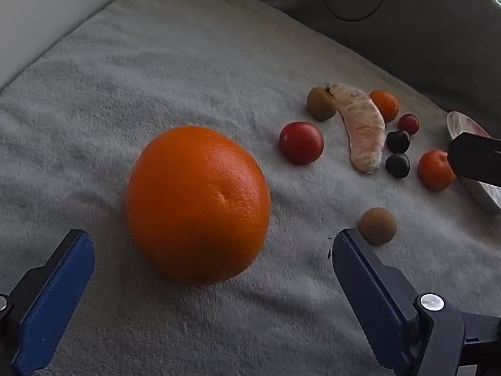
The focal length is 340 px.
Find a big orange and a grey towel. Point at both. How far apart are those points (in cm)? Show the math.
Big orange: at (198, 204), depth ≈ 12.8 cm
Grey towel: at (120, 81), depth ≈ 23.4 cm
Offset across the image ≈ 8.9 cm
Depth offset = 23.4 − 12.8 = 10.6 cm
Total distance = √(offset across the image² + depth offset²) = √(8.9² + 10.6²) = 13.8 cm
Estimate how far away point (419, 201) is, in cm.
26.9
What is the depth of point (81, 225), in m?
0.16
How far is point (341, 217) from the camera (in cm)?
22.2
